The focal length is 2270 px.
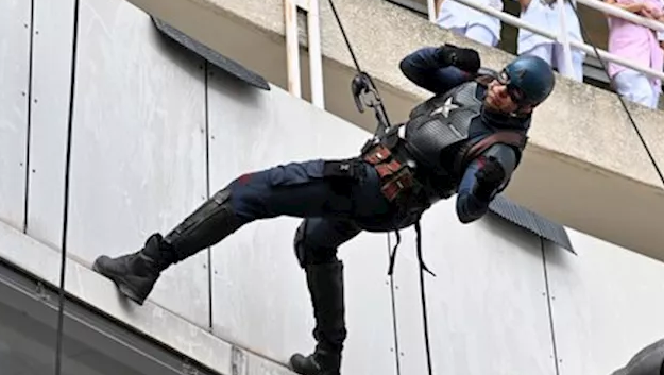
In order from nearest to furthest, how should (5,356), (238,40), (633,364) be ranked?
(5,356)
(633,364)
(238,40)

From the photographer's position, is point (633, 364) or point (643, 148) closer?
point (633, 364)

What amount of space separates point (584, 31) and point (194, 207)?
6.68 m

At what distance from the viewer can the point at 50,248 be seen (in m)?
9.34

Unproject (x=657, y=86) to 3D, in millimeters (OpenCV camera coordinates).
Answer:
(2226, -691, 15532)

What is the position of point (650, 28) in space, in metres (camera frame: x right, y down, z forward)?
(2.16, -1.08, 15.40)

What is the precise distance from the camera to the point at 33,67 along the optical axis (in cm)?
980

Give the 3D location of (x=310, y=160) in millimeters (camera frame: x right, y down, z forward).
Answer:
(-95, -119, 10166)

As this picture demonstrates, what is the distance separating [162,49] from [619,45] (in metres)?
5.67

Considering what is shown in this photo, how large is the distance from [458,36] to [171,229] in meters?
4.72

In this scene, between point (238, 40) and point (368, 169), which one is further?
point (238, 40)

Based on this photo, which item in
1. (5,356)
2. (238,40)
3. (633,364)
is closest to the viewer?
(5,356)

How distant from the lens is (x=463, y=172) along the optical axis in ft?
31.0

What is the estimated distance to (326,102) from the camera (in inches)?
551

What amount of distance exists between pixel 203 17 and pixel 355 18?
1119 millimetres

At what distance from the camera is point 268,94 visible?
11.0 m

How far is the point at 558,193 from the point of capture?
48.5ft

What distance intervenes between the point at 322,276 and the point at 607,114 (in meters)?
5.08

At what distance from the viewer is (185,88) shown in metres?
10.5

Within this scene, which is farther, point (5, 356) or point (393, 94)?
point (393, 94)

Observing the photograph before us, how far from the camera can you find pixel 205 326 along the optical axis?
395 inches

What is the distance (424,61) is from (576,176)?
477 centimetres

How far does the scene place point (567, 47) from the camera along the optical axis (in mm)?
14806
